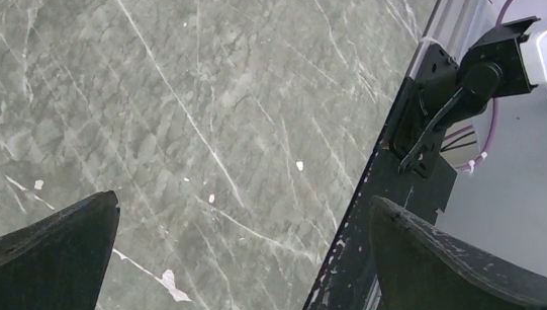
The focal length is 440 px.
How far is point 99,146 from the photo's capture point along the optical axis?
0.356m

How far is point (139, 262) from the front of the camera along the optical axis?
351 mm

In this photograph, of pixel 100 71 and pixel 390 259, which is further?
pixel 100 71

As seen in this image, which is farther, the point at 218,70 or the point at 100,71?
the point at 218,70

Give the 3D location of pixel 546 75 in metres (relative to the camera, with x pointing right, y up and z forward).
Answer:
(0.273, 0.079, 0.442)

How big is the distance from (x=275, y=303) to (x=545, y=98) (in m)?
0.626

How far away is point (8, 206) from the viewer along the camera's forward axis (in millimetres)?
312

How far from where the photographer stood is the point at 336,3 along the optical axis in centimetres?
54.7

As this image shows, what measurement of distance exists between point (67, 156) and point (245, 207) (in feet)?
0.531

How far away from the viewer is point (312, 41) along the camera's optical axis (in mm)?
511

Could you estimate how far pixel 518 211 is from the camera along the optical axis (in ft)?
2.081

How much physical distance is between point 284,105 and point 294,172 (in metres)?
0.072

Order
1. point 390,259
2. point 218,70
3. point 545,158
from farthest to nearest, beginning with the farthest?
1. point 545,158
2. point 218,70
3. point 390,259

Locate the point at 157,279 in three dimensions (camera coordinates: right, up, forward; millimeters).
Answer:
(-96, -102, 355)

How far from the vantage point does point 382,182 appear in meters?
0.511

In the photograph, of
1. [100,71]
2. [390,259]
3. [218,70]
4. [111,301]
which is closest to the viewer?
[390,259]

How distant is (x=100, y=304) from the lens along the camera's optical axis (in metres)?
0.328

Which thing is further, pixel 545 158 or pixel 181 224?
pixel 545 158

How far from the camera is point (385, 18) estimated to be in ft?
1.940

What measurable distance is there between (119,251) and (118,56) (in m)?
0.170

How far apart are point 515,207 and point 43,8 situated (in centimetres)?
63.7

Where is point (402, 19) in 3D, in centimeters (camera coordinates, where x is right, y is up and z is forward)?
(17.9, 18.7, 61.0)

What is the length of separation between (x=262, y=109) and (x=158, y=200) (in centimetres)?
14.5
